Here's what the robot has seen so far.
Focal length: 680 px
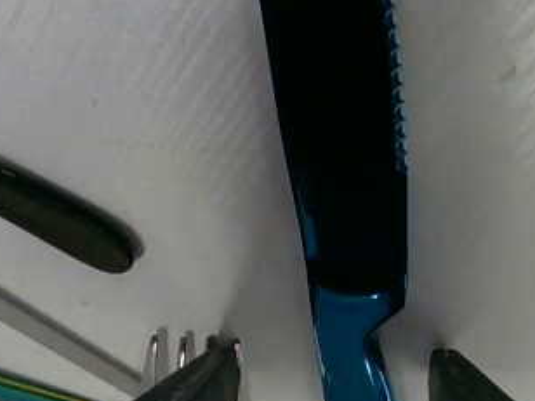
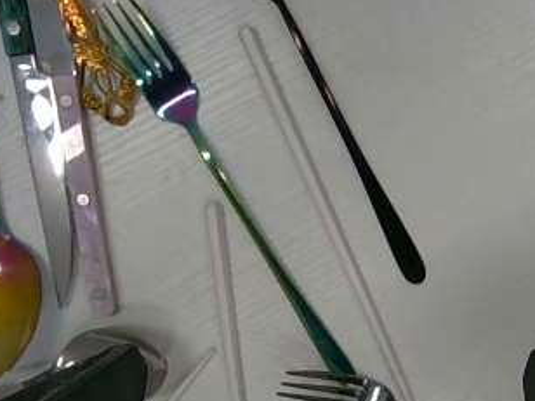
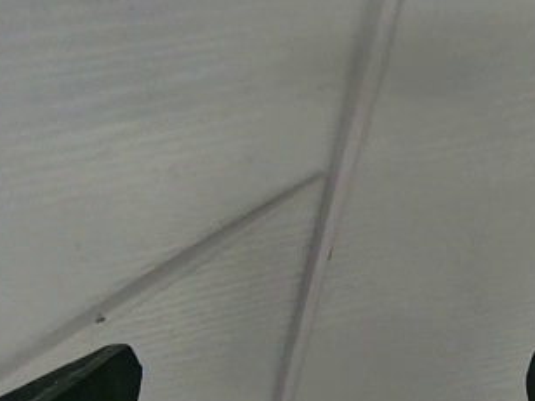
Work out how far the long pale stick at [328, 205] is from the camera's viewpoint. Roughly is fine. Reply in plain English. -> Approximately 22 centimetres.
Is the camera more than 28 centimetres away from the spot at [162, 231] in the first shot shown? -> No.
